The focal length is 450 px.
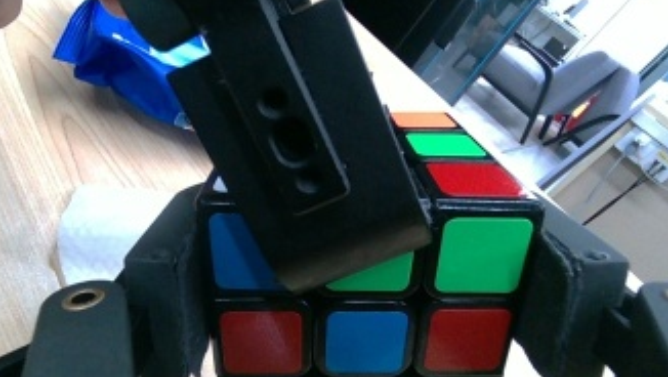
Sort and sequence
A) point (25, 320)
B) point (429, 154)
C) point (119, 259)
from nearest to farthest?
point (429, 154)
point (25, 320)
point (119, 259)

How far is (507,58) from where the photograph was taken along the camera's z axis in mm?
3028

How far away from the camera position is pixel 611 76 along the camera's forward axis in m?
3.264

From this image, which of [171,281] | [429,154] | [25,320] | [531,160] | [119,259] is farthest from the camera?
[531,160]

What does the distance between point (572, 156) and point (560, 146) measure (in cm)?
220.3

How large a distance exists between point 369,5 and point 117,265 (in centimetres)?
141.8

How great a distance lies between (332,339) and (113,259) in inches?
5.15

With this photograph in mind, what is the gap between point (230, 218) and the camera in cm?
7.2

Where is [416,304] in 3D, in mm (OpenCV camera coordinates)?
(15, 20, 79)

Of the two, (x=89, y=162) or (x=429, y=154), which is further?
(x=89, y=162)

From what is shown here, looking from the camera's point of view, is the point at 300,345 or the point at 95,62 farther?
the point at 95,62

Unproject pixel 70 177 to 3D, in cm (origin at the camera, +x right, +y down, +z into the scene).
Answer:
(-11.8, -0.5, 19.4)

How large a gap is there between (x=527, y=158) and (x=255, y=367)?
3.191 metres

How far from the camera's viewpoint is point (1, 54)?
0.224 metres

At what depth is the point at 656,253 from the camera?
4.473 ft

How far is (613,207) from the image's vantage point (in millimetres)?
1423

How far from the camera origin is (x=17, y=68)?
22.3 centimetres

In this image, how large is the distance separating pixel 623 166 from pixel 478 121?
161.6 centimetres

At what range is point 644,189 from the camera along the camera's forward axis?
1.373 m

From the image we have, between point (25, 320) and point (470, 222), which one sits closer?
point (470, 222)

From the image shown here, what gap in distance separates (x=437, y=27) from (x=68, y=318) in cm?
148.8

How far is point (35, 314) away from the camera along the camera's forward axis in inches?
5.78

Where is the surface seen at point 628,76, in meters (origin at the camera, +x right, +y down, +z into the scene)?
(2.075, -0.790, 3.203)
